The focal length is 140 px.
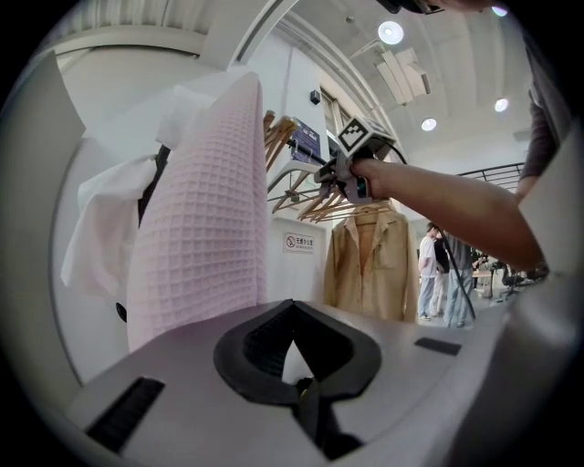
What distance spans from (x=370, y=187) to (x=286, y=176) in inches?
25.32

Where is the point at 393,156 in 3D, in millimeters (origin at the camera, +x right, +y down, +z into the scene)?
(3523, -2677, 3785)

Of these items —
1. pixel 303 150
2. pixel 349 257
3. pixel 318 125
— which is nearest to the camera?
pixel 303 150

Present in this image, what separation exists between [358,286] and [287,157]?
0.871m

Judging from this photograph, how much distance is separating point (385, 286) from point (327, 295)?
1.146 feet

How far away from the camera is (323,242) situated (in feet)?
3.321

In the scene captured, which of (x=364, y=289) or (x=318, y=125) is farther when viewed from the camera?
(x=318, y=125)

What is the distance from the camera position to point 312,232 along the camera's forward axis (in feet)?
3.089

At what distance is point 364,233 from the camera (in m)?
0.747

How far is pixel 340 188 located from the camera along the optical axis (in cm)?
30.1

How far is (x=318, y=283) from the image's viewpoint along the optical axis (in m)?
0.932

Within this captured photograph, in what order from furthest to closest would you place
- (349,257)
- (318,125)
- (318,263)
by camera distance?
(318,125), (318,263), (349,257)

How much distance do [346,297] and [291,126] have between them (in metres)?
0.832

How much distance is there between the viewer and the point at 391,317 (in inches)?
21.42

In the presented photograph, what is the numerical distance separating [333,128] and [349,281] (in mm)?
2840

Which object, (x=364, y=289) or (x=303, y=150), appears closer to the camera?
(x=303, y=150)

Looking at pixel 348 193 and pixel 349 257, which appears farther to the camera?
pixel 349 257

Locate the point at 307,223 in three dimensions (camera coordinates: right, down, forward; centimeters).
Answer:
(9.9, -6.9, 91.6)

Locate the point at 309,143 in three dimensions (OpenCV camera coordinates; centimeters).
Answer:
(13.7, -70.3, 96.4)

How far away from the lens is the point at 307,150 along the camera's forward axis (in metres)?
0.487

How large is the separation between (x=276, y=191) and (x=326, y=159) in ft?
2.173

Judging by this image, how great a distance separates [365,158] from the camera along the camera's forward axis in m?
0.218

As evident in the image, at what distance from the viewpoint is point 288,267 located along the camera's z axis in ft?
2.580
